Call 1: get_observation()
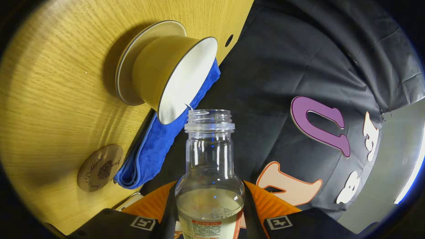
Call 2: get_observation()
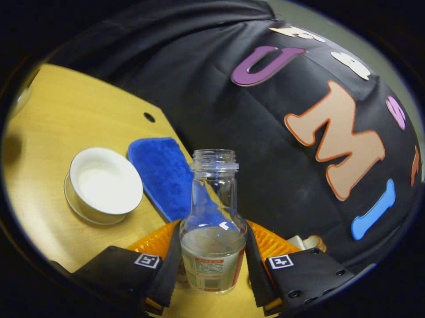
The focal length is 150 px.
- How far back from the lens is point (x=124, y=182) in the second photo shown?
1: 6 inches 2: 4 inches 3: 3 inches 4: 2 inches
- 1
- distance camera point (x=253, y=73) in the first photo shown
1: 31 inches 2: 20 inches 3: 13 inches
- 2
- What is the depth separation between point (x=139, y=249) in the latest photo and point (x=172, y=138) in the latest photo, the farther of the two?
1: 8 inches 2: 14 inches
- 2
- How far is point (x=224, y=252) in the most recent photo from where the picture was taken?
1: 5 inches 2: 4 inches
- 2
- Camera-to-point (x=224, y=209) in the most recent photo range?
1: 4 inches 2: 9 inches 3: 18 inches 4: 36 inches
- 1
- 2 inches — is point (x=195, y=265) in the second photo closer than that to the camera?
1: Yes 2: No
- 2
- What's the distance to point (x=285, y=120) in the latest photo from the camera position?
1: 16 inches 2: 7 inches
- 1
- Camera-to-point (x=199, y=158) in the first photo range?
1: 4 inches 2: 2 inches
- 1
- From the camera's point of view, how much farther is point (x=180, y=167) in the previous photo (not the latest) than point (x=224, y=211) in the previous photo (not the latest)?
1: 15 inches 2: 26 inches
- 1
